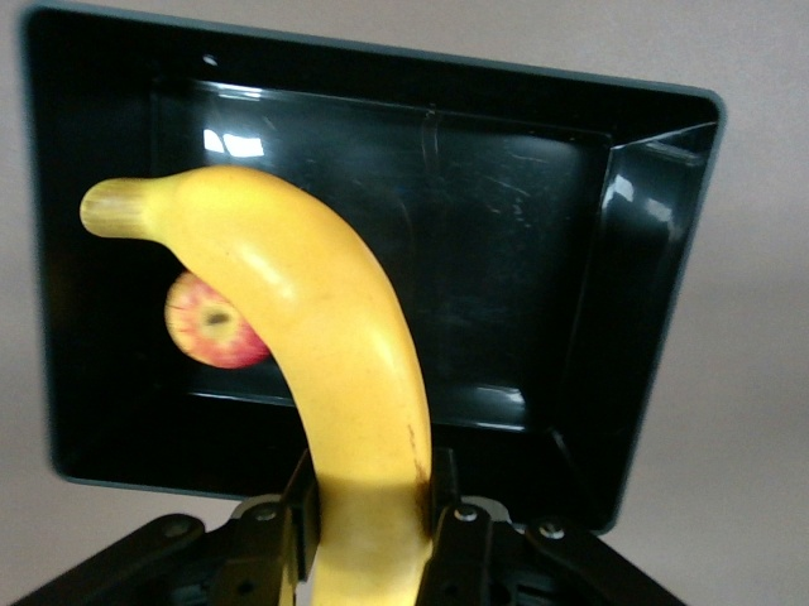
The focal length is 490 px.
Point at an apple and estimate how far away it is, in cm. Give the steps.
Location: (206, 327)
Edge pixels: (170, 291), (244, 365)
Span in pixels = √((244 − 170)² + (365 − 291)²) = 105 px
Real span ≈ 5.9 cm
Depth = focal length × real span ÷ span in pixels = 490 × 5.9 ÷ 105 = 27.5 cm
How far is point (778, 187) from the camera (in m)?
0.33
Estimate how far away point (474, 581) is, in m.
0.09
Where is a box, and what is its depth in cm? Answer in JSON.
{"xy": [523, 198], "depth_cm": 32.7}
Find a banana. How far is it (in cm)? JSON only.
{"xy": [266, 243], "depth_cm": 11.7}
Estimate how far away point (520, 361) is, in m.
0.36
